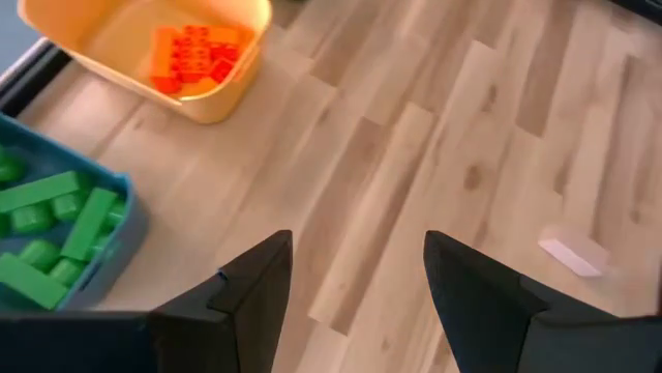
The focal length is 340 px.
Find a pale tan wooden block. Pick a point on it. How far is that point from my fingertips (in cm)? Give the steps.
Where the fingertips would meet: at (364, 248), depth ≈ 11.0 cm
Pale tan wooden block: at (577, 252), depth ≈ 35.8 cm
Ahead = object depth − fingertip depth = 35.8 − 11.0 = 24.8 cm
Right of the fingertips ≈ 25.4 cm
Down from the fingertips ≈ 4.9 cm
Distance = √(ahead² + right² + down²) = √(24.8² + 25.4² + 4.9²) = 35.8 cm
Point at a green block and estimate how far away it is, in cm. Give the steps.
Pixel: (88, 224)
Edge pixels: (72, 258), (106, 190)
Size in the image = √((106 − 72)² + (258 − 190)²) = 76 px
Physical size ≈ 6.3 cm
Distance from the camera = focal length × physical size / size in the image = 340 × 6.3 / 76 = 28.2 cm
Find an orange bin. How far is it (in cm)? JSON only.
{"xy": [101, 29], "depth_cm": 38.1}
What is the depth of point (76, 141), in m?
0.348
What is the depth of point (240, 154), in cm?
36.9
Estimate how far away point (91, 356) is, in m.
0.036
